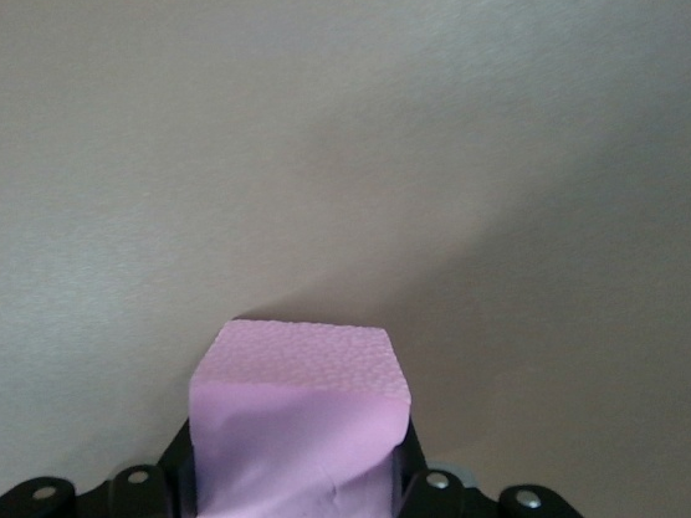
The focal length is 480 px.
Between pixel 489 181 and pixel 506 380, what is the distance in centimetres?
7.8

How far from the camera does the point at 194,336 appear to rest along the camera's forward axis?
0.599ft

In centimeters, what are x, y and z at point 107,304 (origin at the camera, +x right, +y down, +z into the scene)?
(-9.1, 1.8, 18.0)

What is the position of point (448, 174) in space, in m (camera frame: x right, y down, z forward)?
(0.038, -0.031, 0.179)

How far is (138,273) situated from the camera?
0.18 meters

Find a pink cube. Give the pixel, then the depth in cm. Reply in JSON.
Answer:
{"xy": [295, 447], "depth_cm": 13.2}

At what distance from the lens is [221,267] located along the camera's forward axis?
180mm

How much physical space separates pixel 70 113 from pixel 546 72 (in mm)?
171

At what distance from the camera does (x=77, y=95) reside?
6.65 inches

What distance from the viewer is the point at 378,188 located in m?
0.18

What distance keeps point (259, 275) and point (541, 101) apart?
0.12 metres

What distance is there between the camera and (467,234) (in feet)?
0.60

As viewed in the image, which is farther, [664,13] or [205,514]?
[664,13]

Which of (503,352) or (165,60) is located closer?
(165,60)

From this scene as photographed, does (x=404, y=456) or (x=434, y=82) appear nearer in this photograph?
(x=404, y=456)

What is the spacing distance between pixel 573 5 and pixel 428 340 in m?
0.13

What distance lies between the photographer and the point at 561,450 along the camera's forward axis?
7.70 inches

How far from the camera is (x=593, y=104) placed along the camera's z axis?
177 millimetres
